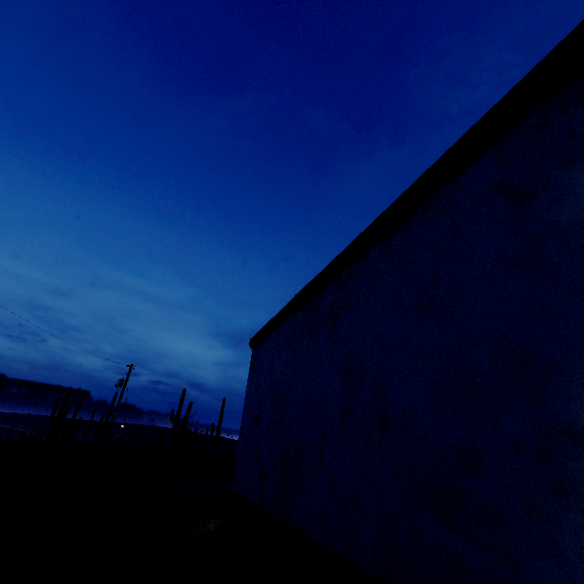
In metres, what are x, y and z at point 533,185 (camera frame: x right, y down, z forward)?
(1.65, -0.73, 2.00)

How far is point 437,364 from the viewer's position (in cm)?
232

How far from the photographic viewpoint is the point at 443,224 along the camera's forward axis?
8.73ft

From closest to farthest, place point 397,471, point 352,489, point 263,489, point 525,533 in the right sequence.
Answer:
1. point 525,533
2. point 397,471
3. point 352,489
4. point 263,489

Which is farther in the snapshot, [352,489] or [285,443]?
[285,443]

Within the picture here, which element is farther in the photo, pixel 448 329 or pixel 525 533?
pixel 448 329

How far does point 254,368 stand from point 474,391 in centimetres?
578

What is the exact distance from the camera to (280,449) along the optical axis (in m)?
4.58

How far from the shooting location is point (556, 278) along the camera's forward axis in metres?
1.72

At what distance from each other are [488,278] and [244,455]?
5.88 m

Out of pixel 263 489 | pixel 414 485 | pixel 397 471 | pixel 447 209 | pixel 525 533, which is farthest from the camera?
pixel 263 489

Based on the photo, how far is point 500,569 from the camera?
160 cm

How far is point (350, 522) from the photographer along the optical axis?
275 centimetres

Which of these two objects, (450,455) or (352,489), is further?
(352,489)

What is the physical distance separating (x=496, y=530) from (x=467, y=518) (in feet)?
0.60

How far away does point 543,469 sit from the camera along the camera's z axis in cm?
154

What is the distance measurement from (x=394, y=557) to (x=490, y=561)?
2.71ft

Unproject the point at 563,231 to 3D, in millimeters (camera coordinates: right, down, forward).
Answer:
(1631, -364, 1754)

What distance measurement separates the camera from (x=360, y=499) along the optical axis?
2705mm

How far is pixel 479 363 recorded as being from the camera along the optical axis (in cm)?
201

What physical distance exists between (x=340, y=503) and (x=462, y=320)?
220 cm

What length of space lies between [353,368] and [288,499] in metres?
2.13

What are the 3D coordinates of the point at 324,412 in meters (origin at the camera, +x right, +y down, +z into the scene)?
(0.41, 1.52, 3.68)
